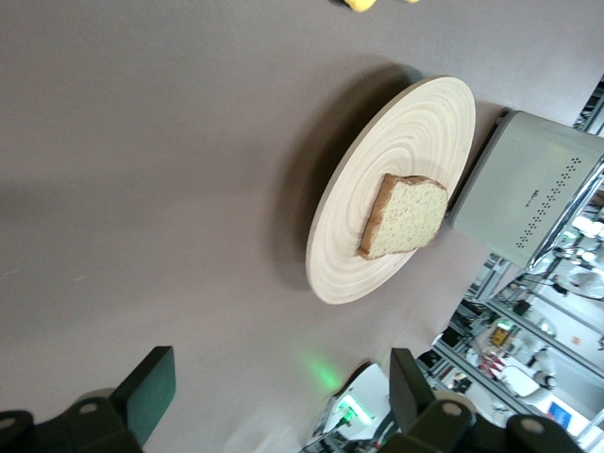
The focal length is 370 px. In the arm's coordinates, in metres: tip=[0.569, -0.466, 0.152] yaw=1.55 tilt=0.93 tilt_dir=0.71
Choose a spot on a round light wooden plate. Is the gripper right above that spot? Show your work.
Round light wooden plate: pixel (420, 134)
Spot straight below the gripper: (134, 210)
Offset right in the picture ≈ 0.328 m
Offset up in the picture ≈ -0.052 m (as if seen from straight overhead; perspective puts the point's pixel above the landing spot)
Picture right, in the arm's axes = (cos(yaw), sin(yaw)) = (cos(1.55), sin(1.55)) = (0.021, 1.000)
Picture up, in the arm's axes = (-sin(yaw), cos(yaw)) = (-1.000, 0.021)
Move = offset right * picture right + offset up * picture up = 0.328 * (0.021, 1.000) + (-0.052) * (-1.000, 0.021) = (0.059, 0.327) m
New position = tip + move = (0.569, -0.466) + (0.059, 0.327) = (0.628, -0.139) m
Distance to move = sqrt(0.059^2 + 0.327^2) = 0.332 m
Lined up (within 0.02 m)? 0.332 >= 0.02, so no
